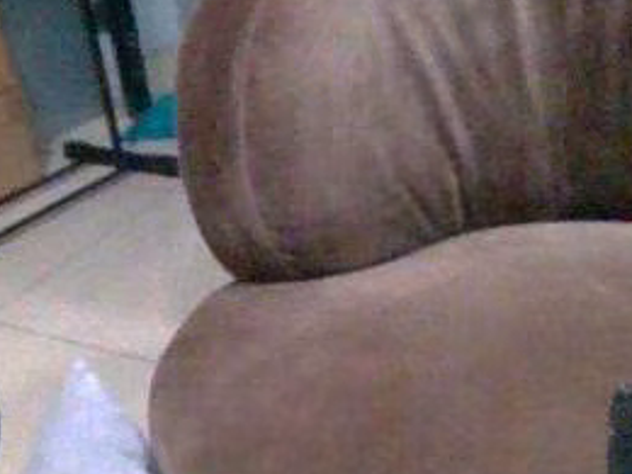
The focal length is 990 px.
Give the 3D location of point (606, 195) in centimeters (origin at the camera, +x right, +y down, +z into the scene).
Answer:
(24.5, -3.2, 87.4)

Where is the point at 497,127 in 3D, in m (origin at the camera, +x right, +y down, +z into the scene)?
(0.150, -0.089, 0.864)

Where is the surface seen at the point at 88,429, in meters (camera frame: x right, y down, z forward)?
(-0.166, 0.140, 0.702)

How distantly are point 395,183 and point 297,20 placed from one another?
156 millimetres

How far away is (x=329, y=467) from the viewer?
0.592 m

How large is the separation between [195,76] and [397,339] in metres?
0.276

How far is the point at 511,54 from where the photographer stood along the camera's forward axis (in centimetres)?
85.2

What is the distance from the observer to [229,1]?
815mm

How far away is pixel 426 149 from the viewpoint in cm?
85.3

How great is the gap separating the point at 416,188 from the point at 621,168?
0.553ft

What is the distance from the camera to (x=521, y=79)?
855 mm

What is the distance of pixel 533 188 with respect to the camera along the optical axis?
886 millimetres

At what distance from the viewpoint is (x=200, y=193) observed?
819mm

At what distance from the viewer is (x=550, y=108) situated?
33.87 inches

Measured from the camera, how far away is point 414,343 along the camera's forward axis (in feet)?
2.218

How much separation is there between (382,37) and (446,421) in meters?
0.353

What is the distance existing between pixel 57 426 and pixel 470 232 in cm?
39.7

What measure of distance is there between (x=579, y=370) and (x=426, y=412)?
9.9 centimetres
